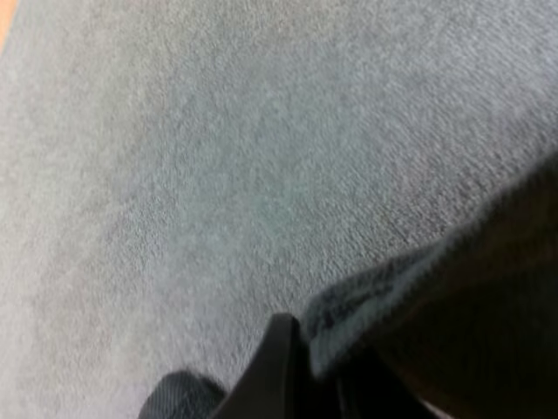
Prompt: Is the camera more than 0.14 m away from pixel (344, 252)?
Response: Yes.

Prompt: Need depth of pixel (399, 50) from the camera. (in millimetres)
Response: 232 mm.

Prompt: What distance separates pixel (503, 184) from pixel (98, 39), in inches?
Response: 10.2 in.

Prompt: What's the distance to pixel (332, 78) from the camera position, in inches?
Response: 9.8 in.

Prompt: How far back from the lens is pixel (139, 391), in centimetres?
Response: 31.9 cm.

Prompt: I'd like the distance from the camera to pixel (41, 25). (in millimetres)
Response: 366 mm.

